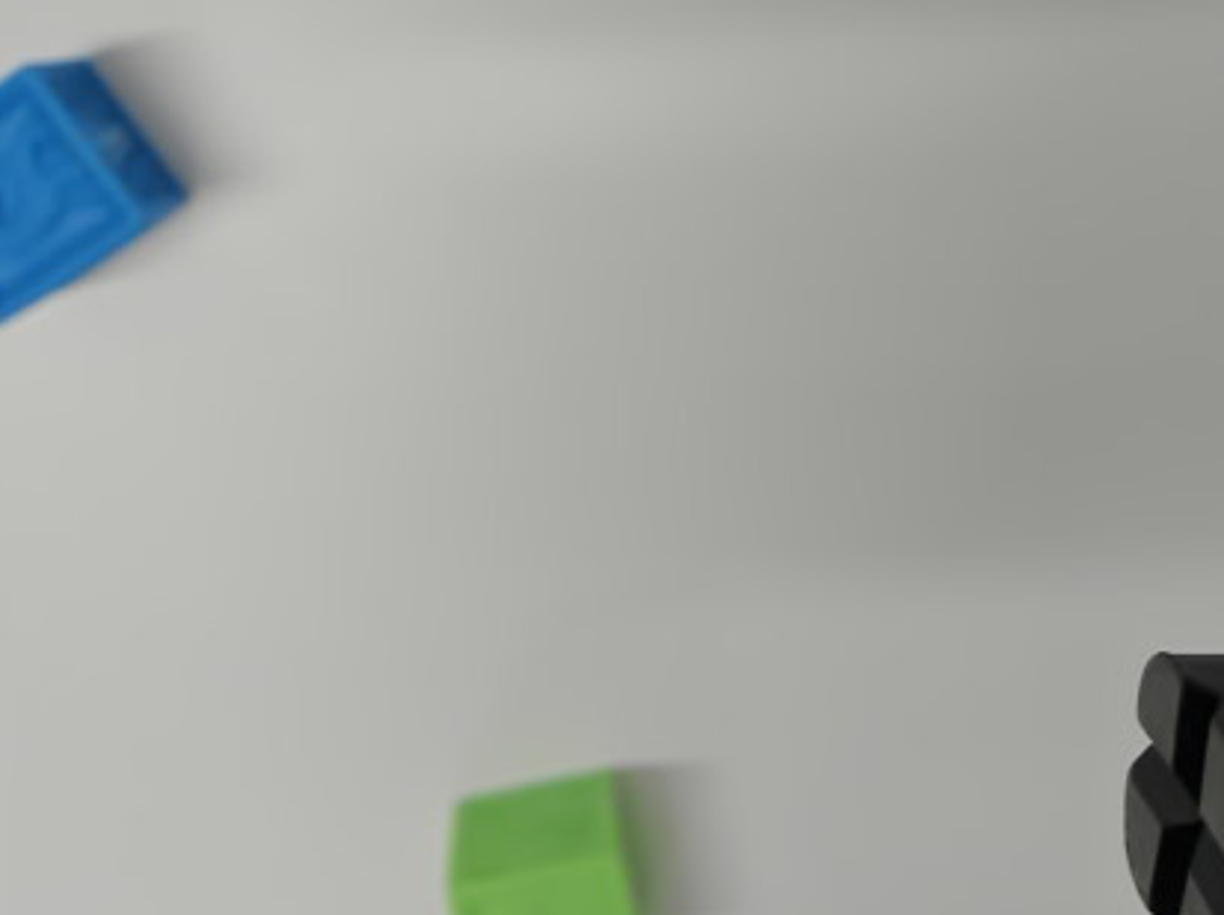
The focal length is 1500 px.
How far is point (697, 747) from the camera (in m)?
0.496
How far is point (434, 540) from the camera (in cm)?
48.4
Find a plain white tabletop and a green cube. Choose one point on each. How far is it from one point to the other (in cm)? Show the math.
Plain white tabletop: pixel (786, 167), depth ≈ 46.5 cm
Green cube: pixel (552, 892), depth ≈ 45.1 cm
Gap in the image plane ≈ 23.0 cm
Depth gap = 46.5 - 45.1 = 1.4 cm
Total distance = √(gap in the image plane² + depth gap²) = √(23.0² + 1.4²) = 23.0 cm
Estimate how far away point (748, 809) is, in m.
0.499
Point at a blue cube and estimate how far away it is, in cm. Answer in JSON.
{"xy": [34, 185], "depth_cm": 41.9}
